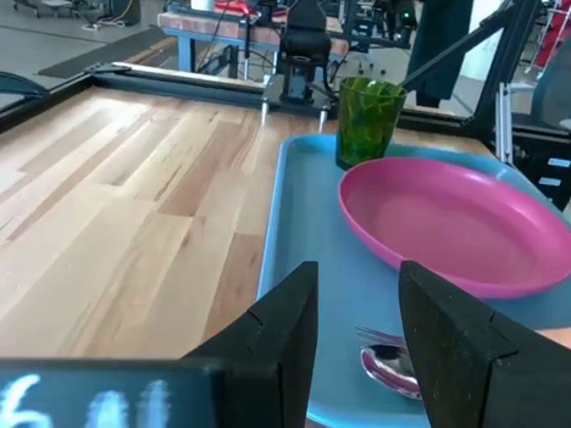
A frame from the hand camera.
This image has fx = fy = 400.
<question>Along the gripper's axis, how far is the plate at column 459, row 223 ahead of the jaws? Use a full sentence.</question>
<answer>The forward distance from the fingertips along the approach axis to the plate at column 459, row 223 is 33.0 centimetres.</answer>
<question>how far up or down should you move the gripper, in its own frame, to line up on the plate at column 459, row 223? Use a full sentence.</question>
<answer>The gripper's vertical error to the plate at column 459, row 223, expressed in its own frame, is 11.4 centimetres down.</answer>
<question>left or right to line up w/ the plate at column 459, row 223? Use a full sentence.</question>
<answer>Measured against the claw, the plate at column 459, row 223 lies right.</answer>
